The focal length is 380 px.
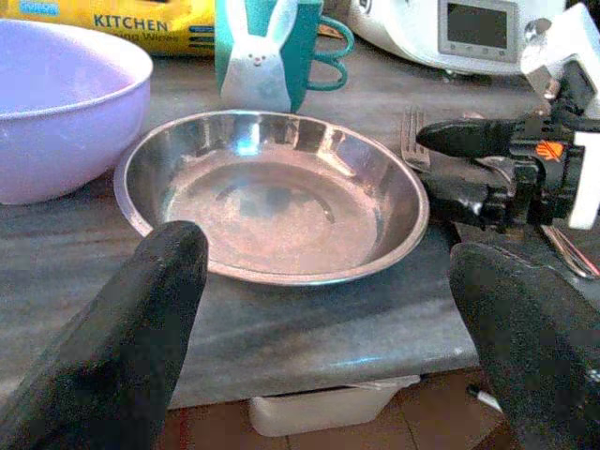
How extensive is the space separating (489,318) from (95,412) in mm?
77

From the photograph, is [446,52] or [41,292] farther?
[446,52]

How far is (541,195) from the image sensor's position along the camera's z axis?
193 millimetres

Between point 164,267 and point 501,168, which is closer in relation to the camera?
point 164,267

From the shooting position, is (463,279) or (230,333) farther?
(230,333)

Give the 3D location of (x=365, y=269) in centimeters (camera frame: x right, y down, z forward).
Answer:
(2.5, 2.0, 15.4)

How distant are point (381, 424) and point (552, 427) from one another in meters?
0.892

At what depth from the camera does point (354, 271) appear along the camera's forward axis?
15.3 centimetres

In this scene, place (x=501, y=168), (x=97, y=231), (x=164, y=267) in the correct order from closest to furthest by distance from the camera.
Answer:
(x=164, y=267)
(x=97, y=231)
(x=501, y=168)

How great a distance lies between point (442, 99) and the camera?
0.446 m

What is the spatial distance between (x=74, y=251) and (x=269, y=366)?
0.106m

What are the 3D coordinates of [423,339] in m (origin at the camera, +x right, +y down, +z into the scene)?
(0.054, 0.054, 0.170)

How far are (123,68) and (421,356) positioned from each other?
0.233 meters

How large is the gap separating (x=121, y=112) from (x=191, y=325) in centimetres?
12.4

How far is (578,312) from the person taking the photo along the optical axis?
0.211 feet

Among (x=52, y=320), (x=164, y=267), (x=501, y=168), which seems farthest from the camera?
(x=501, y=168)

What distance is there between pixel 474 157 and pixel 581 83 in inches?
3.81

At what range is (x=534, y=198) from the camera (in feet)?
0.638

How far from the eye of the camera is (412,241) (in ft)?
0.575

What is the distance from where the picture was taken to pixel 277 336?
15.9cm

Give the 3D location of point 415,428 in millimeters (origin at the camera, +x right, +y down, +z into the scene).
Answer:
(251, 470, 841)

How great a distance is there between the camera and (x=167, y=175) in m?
0.210

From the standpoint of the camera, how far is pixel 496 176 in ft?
1.009
